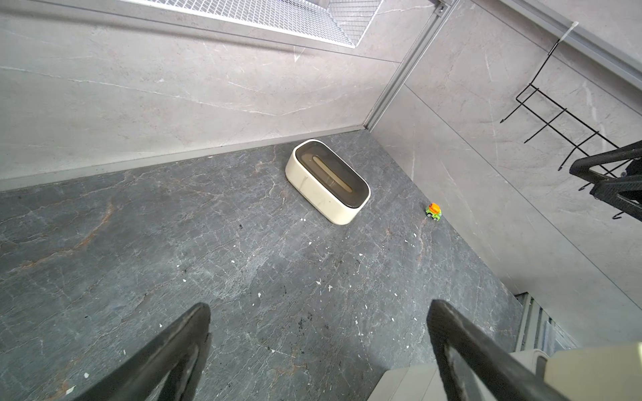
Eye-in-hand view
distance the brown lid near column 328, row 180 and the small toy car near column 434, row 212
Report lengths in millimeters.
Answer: 386 millimeters
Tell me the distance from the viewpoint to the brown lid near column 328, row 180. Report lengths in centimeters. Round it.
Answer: 50 centimeters
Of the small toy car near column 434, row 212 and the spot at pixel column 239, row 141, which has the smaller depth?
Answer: the spot at pixel column 239, row 141
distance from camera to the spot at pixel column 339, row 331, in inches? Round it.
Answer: 15 inches
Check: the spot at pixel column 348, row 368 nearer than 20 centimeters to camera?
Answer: no
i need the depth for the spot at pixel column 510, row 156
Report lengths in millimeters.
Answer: 631 millimeters
